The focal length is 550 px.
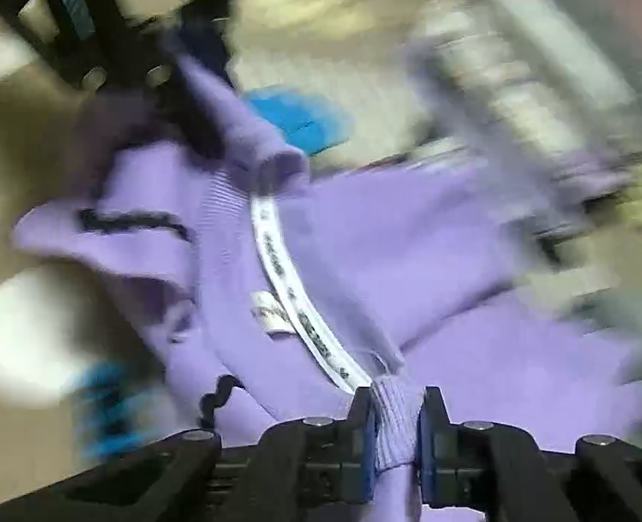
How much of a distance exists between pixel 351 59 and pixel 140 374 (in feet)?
1.384

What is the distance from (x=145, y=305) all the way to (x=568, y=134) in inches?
15.69

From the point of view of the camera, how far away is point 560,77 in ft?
1.446

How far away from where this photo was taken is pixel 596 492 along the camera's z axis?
0.072 meters

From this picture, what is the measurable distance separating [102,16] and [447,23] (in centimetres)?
38.7

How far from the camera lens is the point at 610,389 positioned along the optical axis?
31.4 centimetres

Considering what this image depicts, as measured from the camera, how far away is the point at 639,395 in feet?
1.042

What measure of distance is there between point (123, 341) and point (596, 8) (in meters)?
0.495

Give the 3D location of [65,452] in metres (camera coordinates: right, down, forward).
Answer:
(-0.124, 0.088, 0.232)

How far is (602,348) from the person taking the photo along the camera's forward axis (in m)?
0.333

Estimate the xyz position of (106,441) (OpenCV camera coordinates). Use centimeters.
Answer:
(-10.2, 8.3, 23.7)

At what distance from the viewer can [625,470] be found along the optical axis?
7.1 centimetres

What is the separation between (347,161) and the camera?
447mm

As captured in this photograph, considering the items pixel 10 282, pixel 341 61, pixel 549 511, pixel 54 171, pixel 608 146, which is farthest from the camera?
pixel 341 61

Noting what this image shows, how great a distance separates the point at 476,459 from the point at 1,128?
14.52 inches

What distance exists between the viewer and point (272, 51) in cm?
51.2

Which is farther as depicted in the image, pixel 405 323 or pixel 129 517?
pixel 405 323

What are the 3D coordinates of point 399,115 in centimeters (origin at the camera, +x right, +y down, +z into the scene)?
(7.5, -14.2, 52.5)

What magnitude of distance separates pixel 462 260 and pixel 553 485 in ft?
0.938

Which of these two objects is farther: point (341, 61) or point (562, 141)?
point (341, 61)

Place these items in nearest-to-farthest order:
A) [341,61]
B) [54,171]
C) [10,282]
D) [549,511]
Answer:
1. [549,511]
2. [10,282]
3. [54,171]
4. [341,61]

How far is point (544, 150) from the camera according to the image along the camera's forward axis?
1.550 feet

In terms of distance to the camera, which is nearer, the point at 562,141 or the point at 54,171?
the point at 54,171
